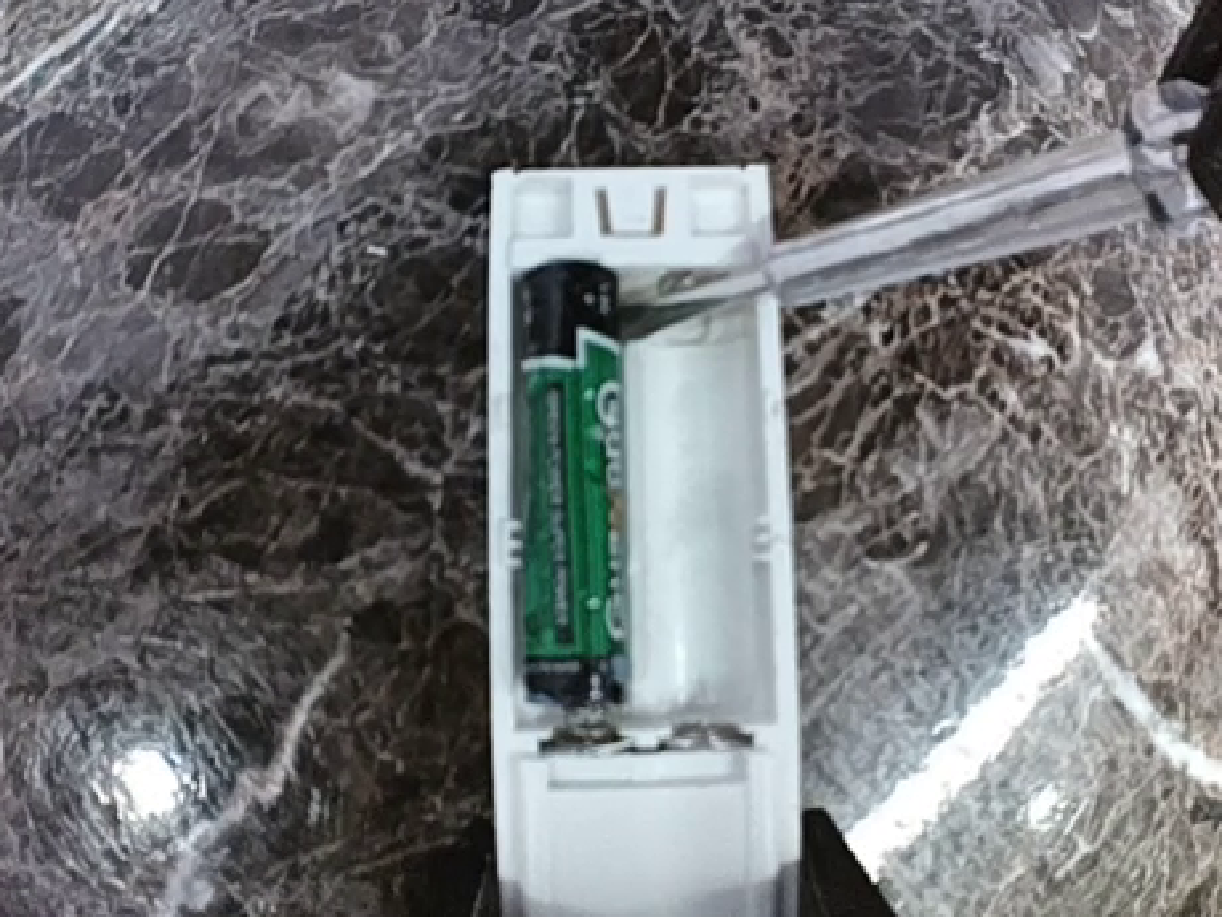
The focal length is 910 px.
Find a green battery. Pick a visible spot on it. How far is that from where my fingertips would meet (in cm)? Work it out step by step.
Where the fingertips would meet: pixel (653, 853), depth ≈ 9.2 cm
Green battery: pixel (575, 352), depth ≈ 8.4 cm
Ahead = object depth − fingertip depth = 8.4 − 9.2 = -0.8 cm
Right of the fingertips ≈ -0.8 cm
Down from the fingertips ≈ -5.6 cm
Distance = √(ahead² + right² + down²) = √((-0.8)² + (-0.8)² + (-5.6)²) = 5.7 cm
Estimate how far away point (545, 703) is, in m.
0.08
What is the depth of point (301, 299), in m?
0.11
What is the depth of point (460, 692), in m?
0.10
